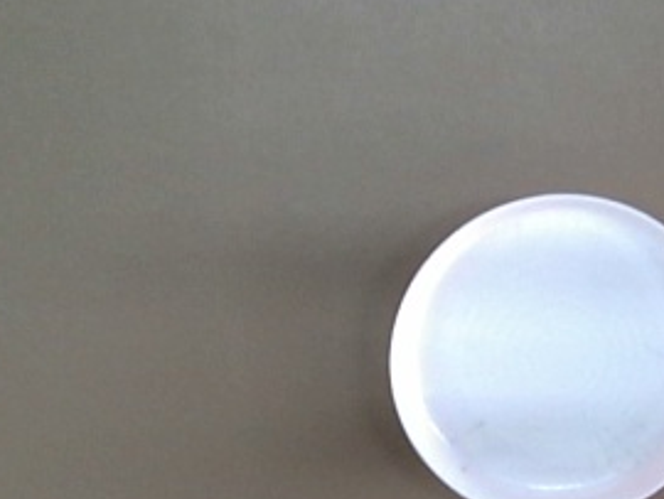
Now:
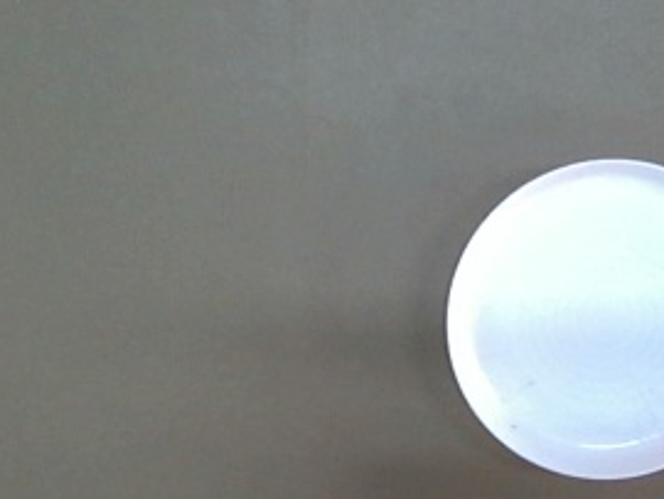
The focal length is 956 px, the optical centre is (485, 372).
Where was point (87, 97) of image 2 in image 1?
[0, 133]
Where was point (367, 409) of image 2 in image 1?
[311, 453]
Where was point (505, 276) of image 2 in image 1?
[451, 314]
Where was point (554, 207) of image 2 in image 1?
[501, 242]
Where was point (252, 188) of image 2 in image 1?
[180, 226]
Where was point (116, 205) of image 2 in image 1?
[38, 247]
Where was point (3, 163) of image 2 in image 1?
out of view
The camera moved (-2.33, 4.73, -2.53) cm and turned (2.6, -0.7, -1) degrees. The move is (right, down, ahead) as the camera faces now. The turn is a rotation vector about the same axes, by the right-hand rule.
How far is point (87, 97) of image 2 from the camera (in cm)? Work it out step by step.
Match in image 1: (0, 133)
Lens distortion: small
With the camera's turn undone = (0, 133) rotated by (-2.6, 0.7, 1) degrees = (23, 172)
Shift in y = 172 - 97 = 75 px
Pixels from centre = 172 - 372 = -200 px
Depth = (focal length · move down - pixels from centre · move ahead) / shift = (956 · 4.73 - (-200) · (-2.53)) / 75 = (4521.88 - 506) / 75 = 4015.88 / 75 = 53.5 cm
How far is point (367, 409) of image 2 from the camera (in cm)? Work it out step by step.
Match in image 1: (311, 453)
Lens distortion: small
With the camera's turn undone = (311, 453) rotated by (-2.6, 0.7, 1) degrees = (320, 494)
Shift in y = 494 - 409 = 85 px
Pixels from centre = 494 - 372 = 122 px
Depth = (focal length · move down - pixels from centre · move ahead) / shift = (956 · 4.73 - 122 · (-2.53)) / 85 = (4521.88 - (-308.66)) / 85 = 4830.54 / 85 = 56.8 cm
